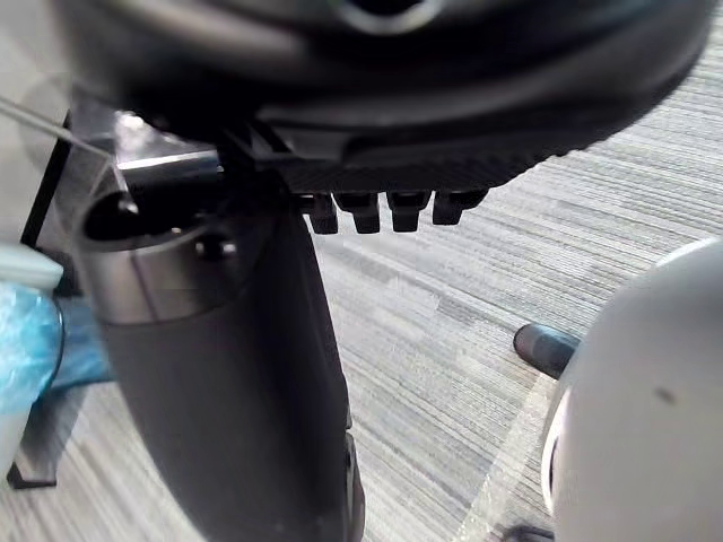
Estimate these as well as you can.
**Question:** How far is the point at [584, 472] from me, looking through this camera?
a) 0.183 metres
b) 0.365 metres
**Answer:** a) 0.183 metres

**Question:** the depth at the point at [404, 449]?
a) 0.575 metres
b) 0.360 metres
**Answer:** a) 0.575 metres

**Question:** Looking at this photo, what's the depth of the point at [125, 394]?
a) 0.051 metres
b) 0.022 metres
c) 0.076 metres
d) 0.034 metres
**Answer:** a) 0.051 metres

**Question:** Pick the nearer of the point at [582, 177] and the point at [257, 475].
a) the point at [582, 177]
b) the point at [257, 475]
**Answer:** b) the point at [257, 475]

